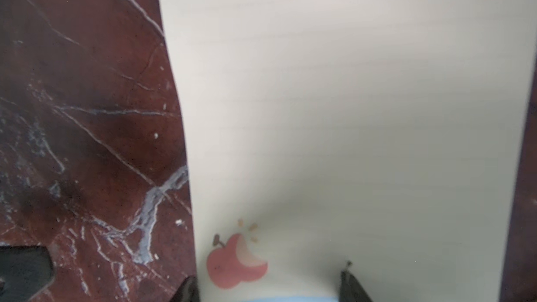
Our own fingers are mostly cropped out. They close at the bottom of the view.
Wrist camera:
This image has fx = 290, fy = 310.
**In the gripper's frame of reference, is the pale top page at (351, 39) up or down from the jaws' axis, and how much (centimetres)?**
Up 7.0 centimetres

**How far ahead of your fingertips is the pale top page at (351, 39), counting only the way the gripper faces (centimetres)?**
1.9 centimetres

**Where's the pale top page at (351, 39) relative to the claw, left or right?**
Right

